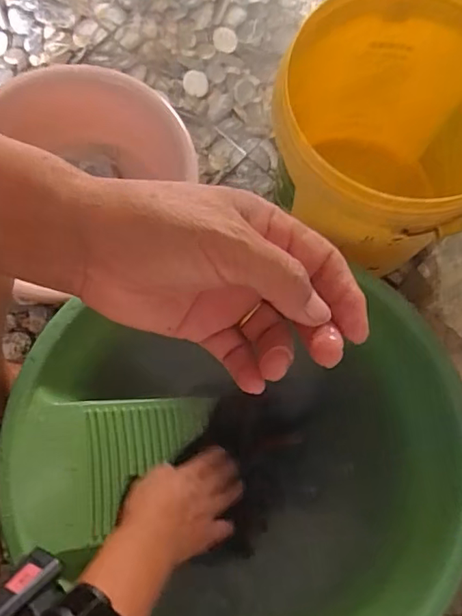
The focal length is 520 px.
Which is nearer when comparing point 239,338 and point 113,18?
point 239,338

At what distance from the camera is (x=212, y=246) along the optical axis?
0.211 m

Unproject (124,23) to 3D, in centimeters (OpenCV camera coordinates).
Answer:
(-17.3, -45.1, 87.3)

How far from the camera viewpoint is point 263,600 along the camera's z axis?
533 millimetres

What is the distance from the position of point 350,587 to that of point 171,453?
0.788 ft

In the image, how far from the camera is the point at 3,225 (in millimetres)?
224

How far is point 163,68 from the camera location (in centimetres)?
85.3

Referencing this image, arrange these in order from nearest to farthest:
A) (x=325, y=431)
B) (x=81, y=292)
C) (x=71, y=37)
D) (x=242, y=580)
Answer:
(x=81, y=292) → (x=242, y=580) → (x=325, y=431) → (x=71, y=37)

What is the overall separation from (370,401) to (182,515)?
0.259 m

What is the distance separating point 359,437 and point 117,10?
30.09 inches

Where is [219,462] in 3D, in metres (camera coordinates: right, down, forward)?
(-0.013, 0.177, 0.574)

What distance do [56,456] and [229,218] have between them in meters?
0.414

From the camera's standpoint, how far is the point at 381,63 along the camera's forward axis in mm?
671

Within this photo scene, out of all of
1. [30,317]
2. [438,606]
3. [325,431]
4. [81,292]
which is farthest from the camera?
[30,317]

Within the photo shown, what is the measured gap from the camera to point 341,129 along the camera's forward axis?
2.500 ft

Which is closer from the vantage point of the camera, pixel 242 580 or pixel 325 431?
pixel 242 580

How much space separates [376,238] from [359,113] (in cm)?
24.2

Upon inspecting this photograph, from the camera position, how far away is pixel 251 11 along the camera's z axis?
0.888 meters

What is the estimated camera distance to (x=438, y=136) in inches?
28.17

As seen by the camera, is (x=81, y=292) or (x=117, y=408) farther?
(x=117, y=408)

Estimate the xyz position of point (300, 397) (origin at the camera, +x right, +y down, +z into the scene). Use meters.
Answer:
(0.083, 0.111, 0.620)

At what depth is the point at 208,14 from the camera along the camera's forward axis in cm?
88.6

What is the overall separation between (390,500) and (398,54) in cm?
52.5
